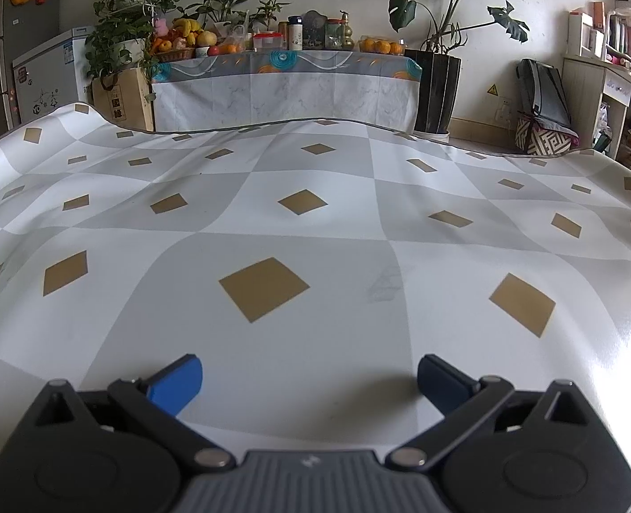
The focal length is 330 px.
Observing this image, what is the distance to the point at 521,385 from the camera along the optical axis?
13.7 centimetres

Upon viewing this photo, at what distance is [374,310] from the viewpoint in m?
0.182

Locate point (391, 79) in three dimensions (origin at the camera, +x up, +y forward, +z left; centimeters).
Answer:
(78.6, 129.3, -33.6)

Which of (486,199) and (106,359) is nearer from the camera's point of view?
(106,359)

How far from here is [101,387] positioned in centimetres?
13.4

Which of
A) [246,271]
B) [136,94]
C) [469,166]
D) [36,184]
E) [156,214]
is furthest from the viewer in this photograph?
[136,94]

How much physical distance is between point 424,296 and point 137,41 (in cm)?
169.3

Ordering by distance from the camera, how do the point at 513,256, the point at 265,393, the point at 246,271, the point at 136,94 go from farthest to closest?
1. the point at 136,94
2. the point at 513,256
3. the point at 246,271
4. the point at 265,393

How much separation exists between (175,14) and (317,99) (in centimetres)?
96.2

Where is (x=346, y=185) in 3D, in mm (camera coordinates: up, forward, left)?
(90, 414, -40)

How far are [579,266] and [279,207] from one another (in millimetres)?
313

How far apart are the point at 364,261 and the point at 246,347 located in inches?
3.96

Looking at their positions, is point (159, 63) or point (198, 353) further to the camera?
point (159, 63)

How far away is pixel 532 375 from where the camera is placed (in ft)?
0.464

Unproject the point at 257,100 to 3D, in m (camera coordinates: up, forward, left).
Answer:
(0.709, 1.366, 0.257)

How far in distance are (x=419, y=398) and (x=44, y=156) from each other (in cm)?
81.2

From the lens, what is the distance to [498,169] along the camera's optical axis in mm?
590

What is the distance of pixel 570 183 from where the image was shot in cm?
51.4

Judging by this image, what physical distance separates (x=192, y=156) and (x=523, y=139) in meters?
1.673

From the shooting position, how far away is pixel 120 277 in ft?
0.677

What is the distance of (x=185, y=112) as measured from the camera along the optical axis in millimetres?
1381

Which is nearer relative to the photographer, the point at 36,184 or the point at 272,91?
the point at 36,184

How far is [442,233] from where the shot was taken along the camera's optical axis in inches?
12.54
